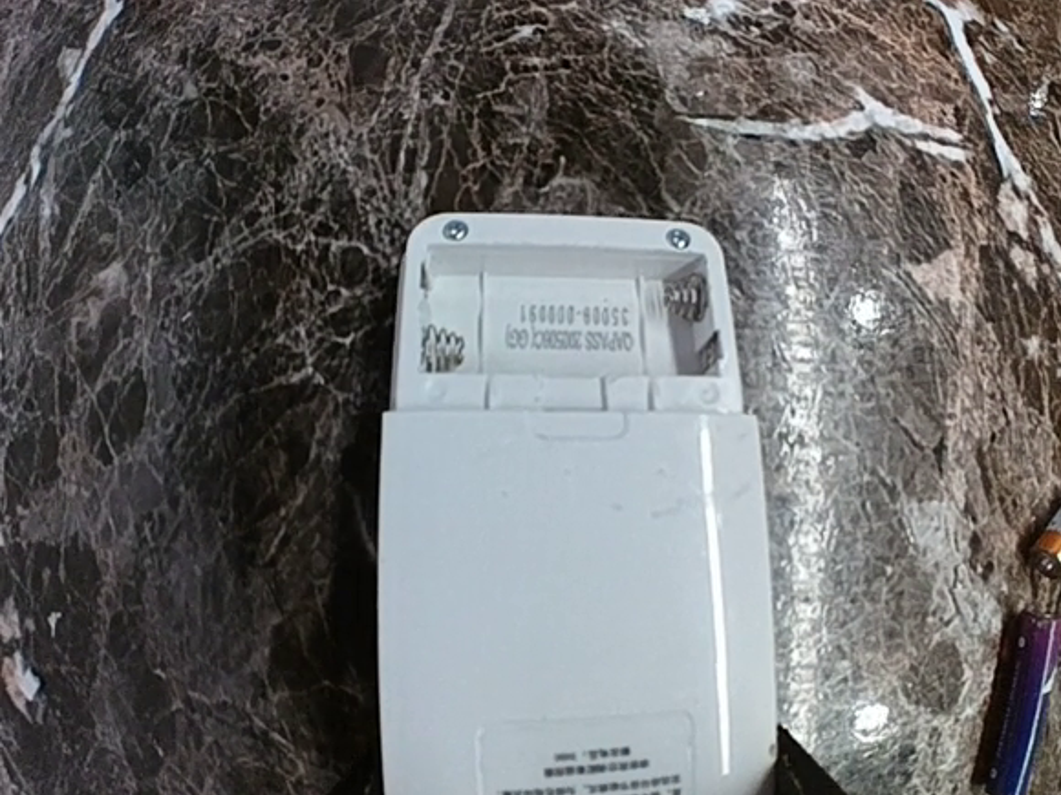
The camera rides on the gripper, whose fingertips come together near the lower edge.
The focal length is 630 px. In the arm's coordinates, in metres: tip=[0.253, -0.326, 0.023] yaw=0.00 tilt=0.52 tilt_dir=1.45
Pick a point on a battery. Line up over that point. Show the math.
Battery: pixel (1054, 552)
Spot straight below the gripper: (585, 764)
Error right in the image ≈ 0.100 m
Error up in the image ≈ 0.027 m
Image right, in the arm's axes = (cos(yaw), sin(yaw)) = (cos(0.00), sin(0.00)) = (1.000, 0.000)
Image up, in the arm's axes = (-sin(yaw), cos(yaw)) = (0.000, 1.000)
Move = error right × image right + error up × image up = 0.100 × (1.000, 0.000) + 0.027 × (0.000, 1.000) = (0.100, 0.027) m
Target = tip + move = (0.253, -0.326) + (0.100, 0.027) = (0.353, -0.299) m
Distance to move = √(0.100² + 0.027²) = 0.104 m
Lined up to begin with (within 0.02 m)? 0.104 ≥ 0.02, so no
